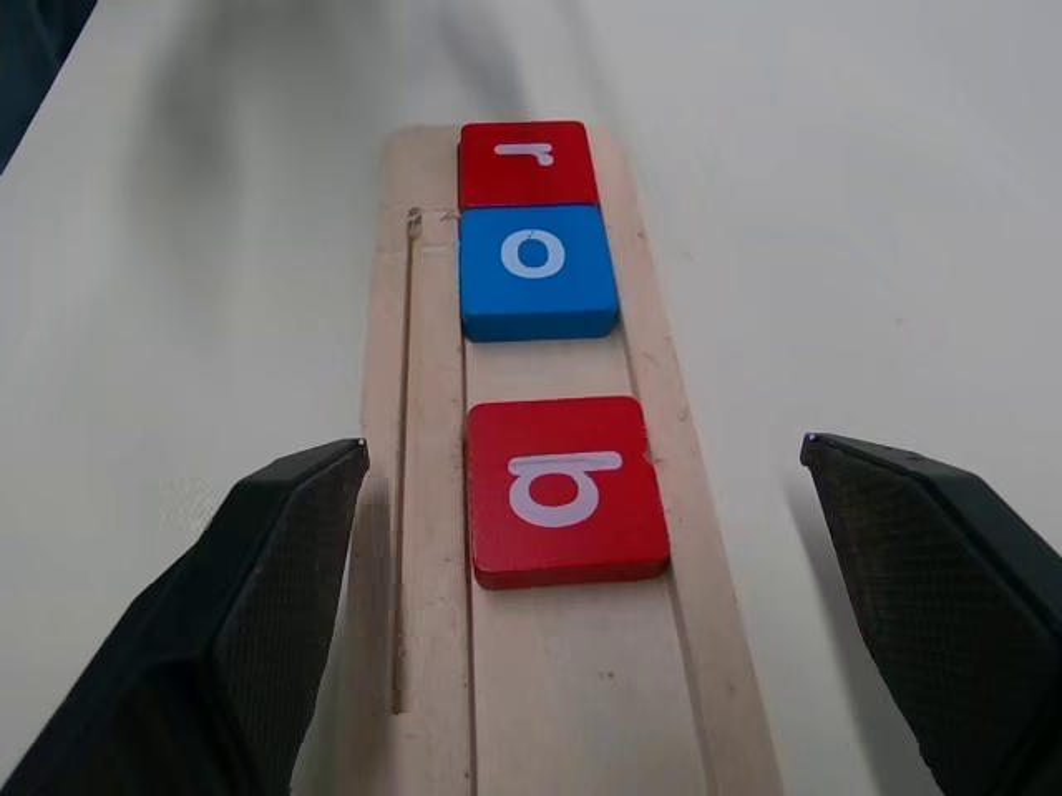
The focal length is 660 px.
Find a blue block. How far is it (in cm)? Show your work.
Location: (535, 271)
Edge pixels: (459, 276), (613, 270)
Size in the image = √((613 - 459)² + (276 - 270)²) = 154 px
True size ≈ 3.2 cm
Depth = focal length × true size / size in the image = 660 × 3.2 / 154 = 13.7 cm
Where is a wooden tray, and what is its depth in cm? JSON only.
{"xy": [548, 665], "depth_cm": 10.2}
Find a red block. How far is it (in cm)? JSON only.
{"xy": [565, 488], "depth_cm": 11.1}
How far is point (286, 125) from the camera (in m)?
0.178
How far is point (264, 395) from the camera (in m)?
0.131
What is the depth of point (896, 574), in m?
0.079
